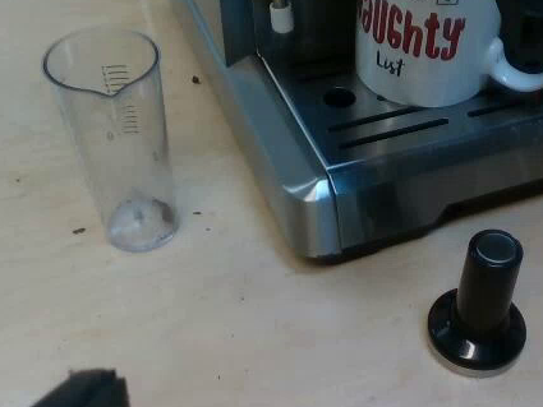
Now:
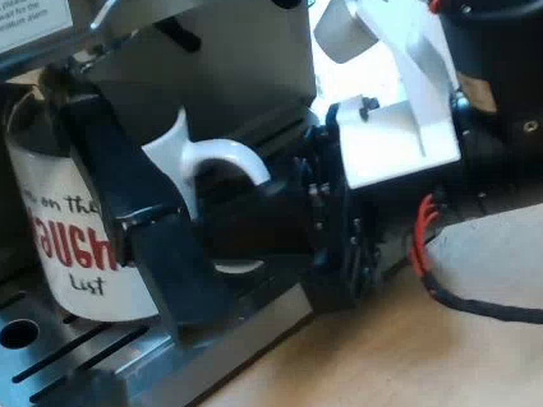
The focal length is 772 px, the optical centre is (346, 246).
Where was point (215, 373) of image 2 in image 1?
[494, 184]
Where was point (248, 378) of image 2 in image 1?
[518, 209]
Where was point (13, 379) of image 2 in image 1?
[328, 129]
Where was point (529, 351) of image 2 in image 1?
out of view
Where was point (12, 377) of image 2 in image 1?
[328, 127]
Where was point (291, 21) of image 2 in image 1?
out of view
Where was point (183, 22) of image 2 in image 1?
out of view
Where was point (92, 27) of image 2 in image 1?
out of view
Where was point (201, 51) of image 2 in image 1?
out of view
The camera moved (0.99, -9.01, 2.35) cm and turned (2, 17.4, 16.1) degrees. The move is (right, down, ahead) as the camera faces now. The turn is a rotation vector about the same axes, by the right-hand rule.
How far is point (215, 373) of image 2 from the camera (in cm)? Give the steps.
In image 1: (494, 184)
Lens distortion: small
Corrected for the turn = (494, 184) rotated by (-2, -17.4, -16.1) degrees = (241, 206)
Parallax in y = 206 - 373 = -167 px
Pixels from centre = 206 - 246 = -40 px
Depth = (focal length * move down - pixels from centre * move ahead) / parallax = (772 * (-9.01) - (-40) * 2.35) / (-167) = (-6955.72 - (-94)) / (-167) = -6861.72 / (-167) = 41.1 cm
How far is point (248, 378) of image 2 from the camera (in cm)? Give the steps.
In image 1: (518, 209)
Lens distortion: small
Corrected for the turn = (518, 209) rotated by (-2, -17.4, -16.1) degrees = (271, 224)
Parallax in y = 224 - 378 = -154 px
Pixels from centre = 224 - 246 = -22 px
Depth = (focal length * move down - pixels from centre * move ahead) / parallax = (772 * (-9.01) - (-22) * 2.35) / (-154) = (-6955.72 - (-51.7)) / (-154) = -6904.02 / (-154) = 44.8 cm
